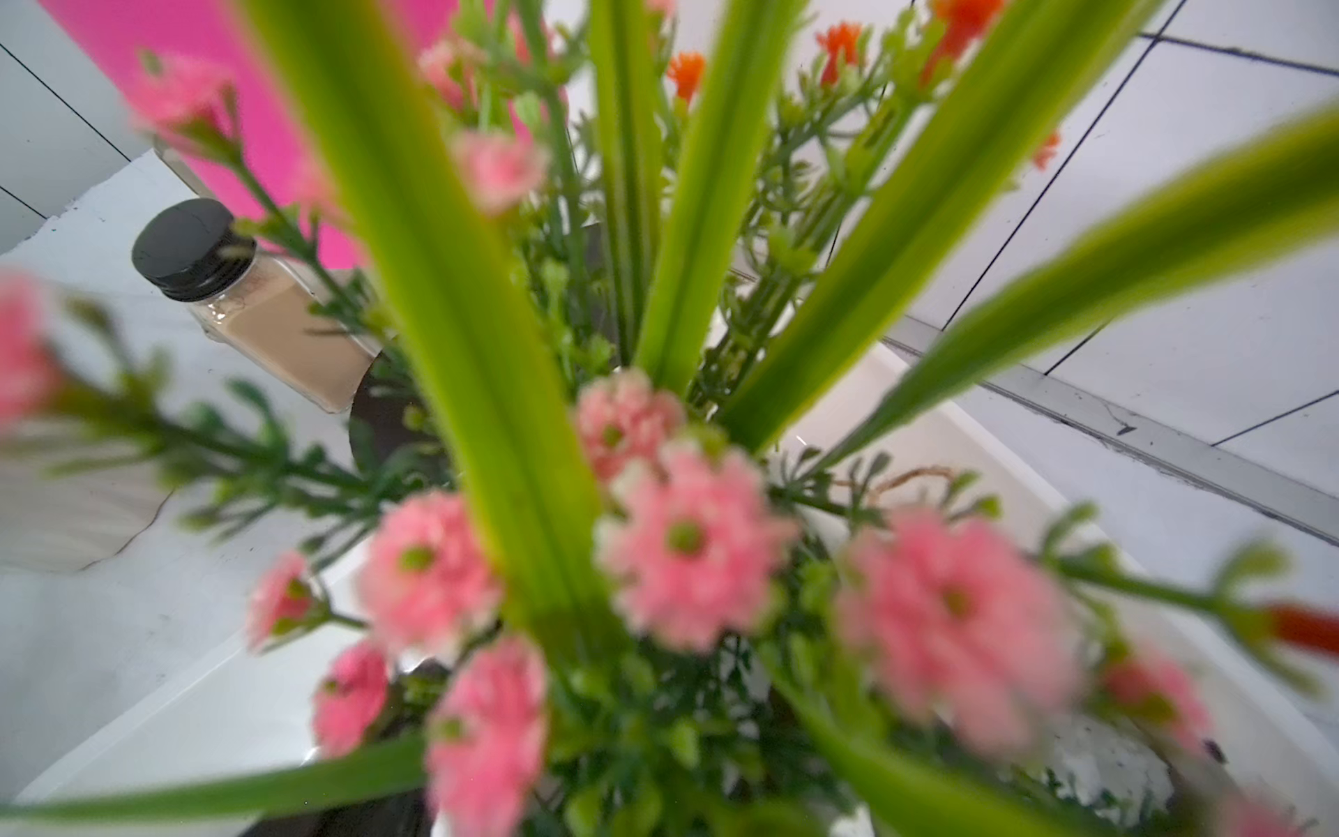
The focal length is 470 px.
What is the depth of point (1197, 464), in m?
0.233
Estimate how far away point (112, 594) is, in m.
0.245
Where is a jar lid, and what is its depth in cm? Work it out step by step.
Pixel: (192, 254)
Edge pixels: (159, 213), (225, 289)
Span in pixels = √((225 - 159)² + (289 - 213)²) = 101 px
Real span ≈ 4.2 cm
Distance from the camera = focal length · real span / span in pixels = 470 · 4.2 / 101 = 19.5 cm
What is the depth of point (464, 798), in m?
0.046
